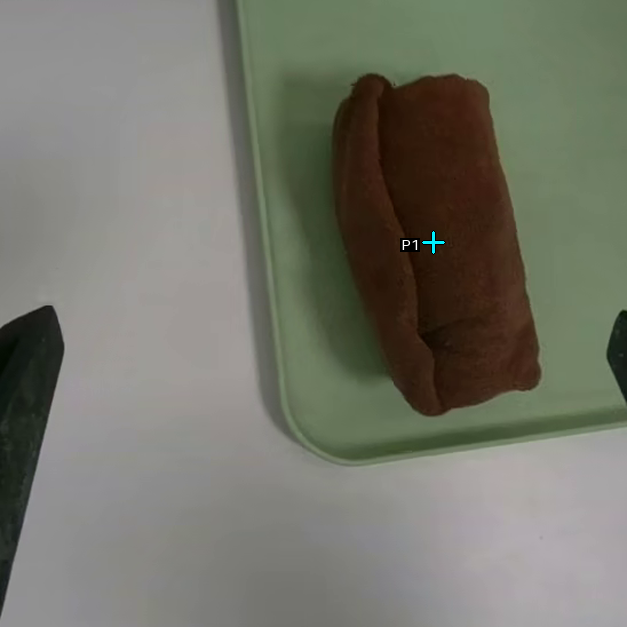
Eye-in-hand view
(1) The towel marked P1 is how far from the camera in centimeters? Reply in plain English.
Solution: From the viewpoint of this photo, the towel marked P1 is 27.8 centimeters away.
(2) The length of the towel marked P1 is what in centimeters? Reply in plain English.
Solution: In the real world, the longest dimension of the towel marked P1 is about 12.6 centimeters.
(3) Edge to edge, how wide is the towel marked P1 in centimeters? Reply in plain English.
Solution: The towel marked P1 is roughly 6.7 centimeters across.
